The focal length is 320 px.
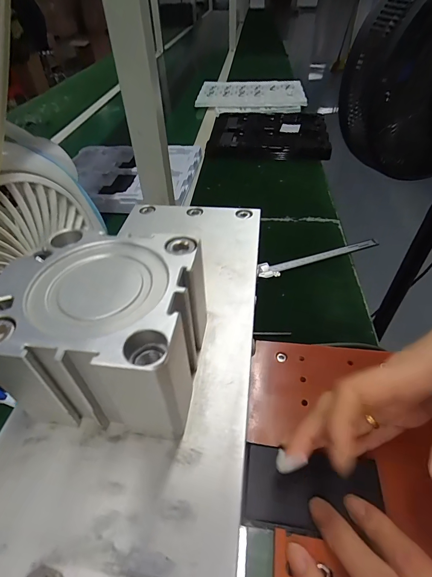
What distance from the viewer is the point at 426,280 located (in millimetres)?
720

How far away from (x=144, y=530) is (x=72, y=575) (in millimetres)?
18

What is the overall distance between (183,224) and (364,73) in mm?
571

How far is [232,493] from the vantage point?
92 mm

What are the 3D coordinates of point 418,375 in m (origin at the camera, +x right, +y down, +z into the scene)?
(0.110, 0.047, 0.176)

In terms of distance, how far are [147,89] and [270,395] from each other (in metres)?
0.378

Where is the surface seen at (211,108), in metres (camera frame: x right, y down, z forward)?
(-0.015, -0.604, 1.088)

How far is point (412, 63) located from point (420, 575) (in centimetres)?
68.4

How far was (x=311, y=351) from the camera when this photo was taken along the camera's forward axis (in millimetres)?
281

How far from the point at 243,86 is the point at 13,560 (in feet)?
4.813

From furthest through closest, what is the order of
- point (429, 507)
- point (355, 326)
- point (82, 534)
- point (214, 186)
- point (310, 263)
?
1. point (214, 186)
2. point (310, 263)
3. point (355, 326)
4. point (429, 507)
5. point (82, 534)

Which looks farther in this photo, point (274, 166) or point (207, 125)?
point (207, 125)

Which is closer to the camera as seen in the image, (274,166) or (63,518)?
(63,518)

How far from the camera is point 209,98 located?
1.174 metres

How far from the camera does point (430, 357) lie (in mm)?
181

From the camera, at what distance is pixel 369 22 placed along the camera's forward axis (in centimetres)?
48.2

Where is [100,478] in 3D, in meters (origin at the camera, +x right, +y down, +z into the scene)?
(-0.034, 0.055, 0.094)

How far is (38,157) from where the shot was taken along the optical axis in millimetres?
321

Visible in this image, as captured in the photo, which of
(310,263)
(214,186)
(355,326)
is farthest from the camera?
(214,186)

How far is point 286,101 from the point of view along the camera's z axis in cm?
111.3

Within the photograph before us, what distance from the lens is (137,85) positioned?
39.1 centimetres

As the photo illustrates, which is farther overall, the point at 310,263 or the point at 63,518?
the point at 310,263

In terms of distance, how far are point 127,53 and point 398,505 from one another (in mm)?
485
